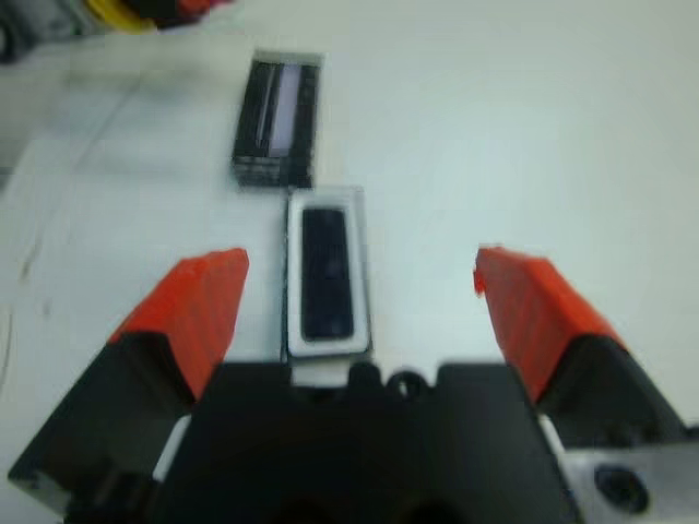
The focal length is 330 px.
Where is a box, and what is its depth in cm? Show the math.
Location: (293, 286)
Edges: (286, 272), (367, 272)
Size in pixels = 367 - 286 = 81 px
Physical size ≈ 4.6 cm
Distance from the camera = focal length * physical size / size in pixels = 330 * 4.6 / 81 = 18.7 cm
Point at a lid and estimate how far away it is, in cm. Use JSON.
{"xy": [279, 119], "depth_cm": 22.1}
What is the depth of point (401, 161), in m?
0.242
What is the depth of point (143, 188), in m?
0.221
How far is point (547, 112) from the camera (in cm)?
26.8
